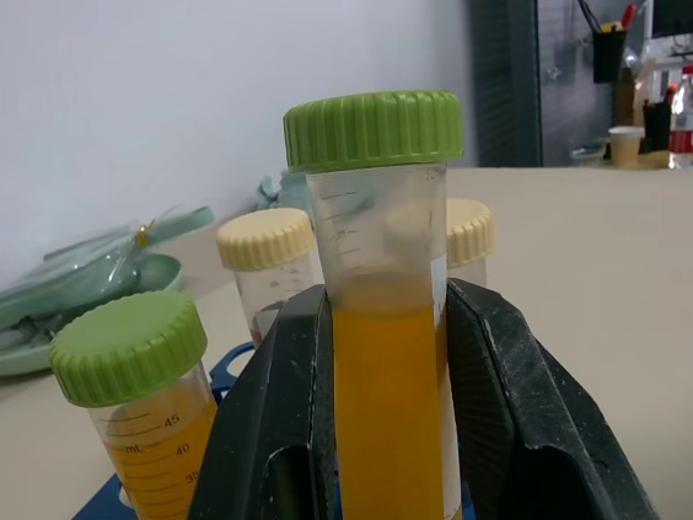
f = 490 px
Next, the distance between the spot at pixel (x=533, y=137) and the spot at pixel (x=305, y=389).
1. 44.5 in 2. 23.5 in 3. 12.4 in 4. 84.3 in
1
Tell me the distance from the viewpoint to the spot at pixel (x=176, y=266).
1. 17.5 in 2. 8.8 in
1
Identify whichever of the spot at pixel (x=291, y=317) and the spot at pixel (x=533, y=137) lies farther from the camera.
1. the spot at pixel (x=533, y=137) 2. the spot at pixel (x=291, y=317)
1
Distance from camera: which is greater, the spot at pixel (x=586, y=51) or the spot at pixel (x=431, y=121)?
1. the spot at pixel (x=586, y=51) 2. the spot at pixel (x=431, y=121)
1
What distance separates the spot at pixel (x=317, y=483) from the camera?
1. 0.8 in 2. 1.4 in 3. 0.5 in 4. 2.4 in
4
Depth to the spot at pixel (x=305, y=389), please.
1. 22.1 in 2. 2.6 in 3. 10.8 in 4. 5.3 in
2
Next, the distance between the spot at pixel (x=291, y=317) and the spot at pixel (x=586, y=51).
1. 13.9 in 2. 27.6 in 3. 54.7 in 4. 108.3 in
3
